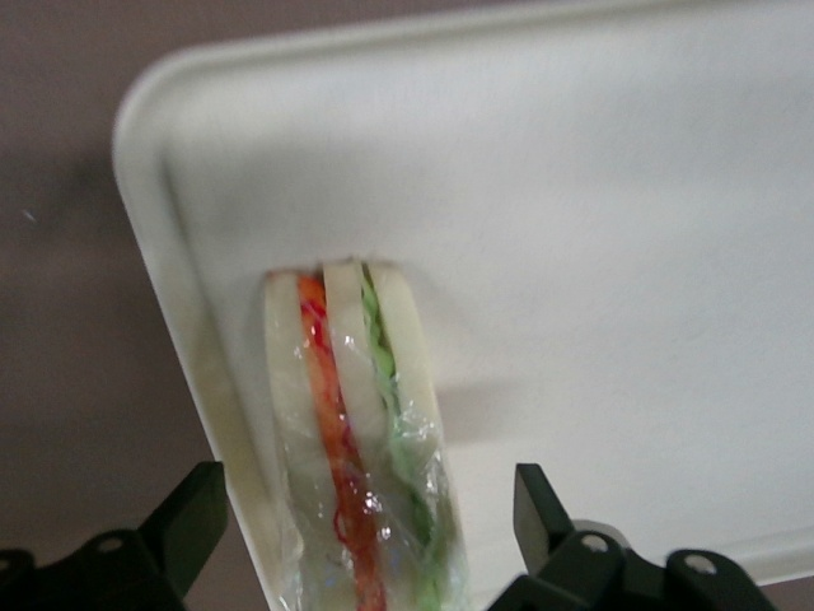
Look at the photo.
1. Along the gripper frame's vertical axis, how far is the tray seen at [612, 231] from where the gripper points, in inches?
3.1 up
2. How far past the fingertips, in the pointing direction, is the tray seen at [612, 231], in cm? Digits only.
2.9
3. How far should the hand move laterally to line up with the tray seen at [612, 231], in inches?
3.4 right
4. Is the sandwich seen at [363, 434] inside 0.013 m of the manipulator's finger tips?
nope
